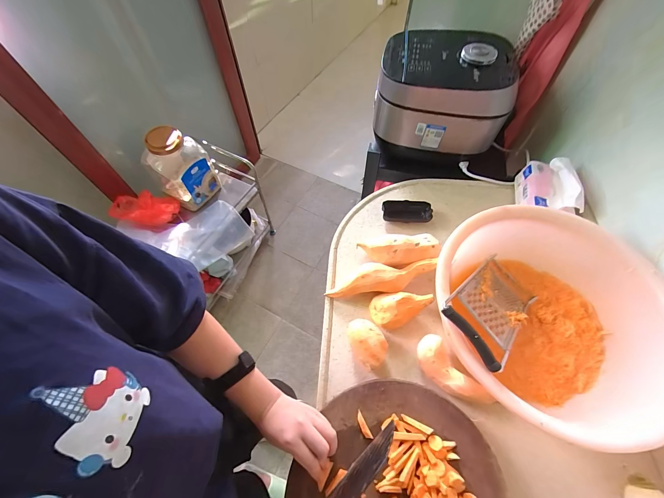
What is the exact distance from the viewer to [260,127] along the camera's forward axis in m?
2.477

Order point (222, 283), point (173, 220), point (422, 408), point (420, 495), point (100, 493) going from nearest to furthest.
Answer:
1. point (100, 493)
2. point (420, 495)
3. point (422, 408)
4. point (173, 220)
5. point (222, 283)

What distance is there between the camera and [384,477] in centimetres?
39.1

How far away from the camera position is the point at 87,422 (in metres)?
0.175

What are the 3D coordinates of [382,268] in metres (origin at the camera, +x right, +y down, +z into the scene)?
(0.095, 0.037, 0.541)

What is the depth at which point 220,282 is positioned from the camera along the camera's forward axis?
1.359 metres

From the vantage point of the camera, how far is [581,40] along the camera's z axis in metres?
0.673

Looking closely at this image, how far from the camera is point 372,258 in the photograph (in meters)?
0.573

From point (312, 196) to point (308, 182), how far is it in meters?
0.109

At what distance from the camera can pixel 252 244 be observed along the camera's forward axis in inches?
56.49

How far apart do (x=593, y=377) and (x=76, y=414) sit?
2.239 ft

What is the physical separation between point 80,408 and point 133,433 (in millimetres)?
42

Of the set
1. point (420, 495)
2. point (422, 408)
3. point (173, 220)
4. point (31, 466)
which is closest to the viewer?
point (31, 466)

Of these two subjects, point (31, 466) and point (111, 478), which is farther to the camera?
point (111, 478)

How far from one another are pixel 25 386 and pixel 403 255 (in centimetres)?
50.3

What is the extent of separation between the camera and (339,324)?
0.537m

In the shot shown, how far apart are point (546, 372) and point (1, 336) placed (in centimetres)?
66.2

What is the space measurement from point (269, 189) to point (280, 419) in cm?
153.0

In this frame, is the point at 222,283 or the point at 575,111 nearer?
the point at 575,111

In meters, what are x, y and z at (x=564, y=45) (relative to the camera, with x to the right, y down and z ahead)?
(0.566, -0.494, 0.689)

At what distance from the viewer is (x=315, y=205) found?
1671 mm

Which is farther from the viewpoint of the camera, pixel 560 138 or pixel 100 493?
pixel 560 138

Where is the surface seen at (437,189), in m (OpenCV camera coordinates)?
(0.263, -0.150, 0.711)
